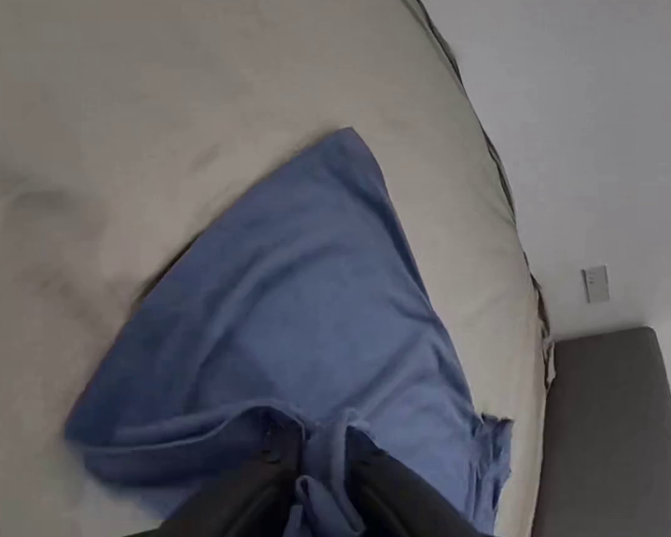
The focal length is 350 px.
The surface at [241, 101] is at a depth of 9.2 in.
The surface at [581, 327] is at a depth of 50.4 in.
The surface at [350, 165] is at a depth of 11.7 in.
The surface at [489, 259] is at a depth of 27.4 in.
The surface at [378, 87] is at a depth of 17.0 in.
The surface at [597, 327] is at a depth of 49.0 in.
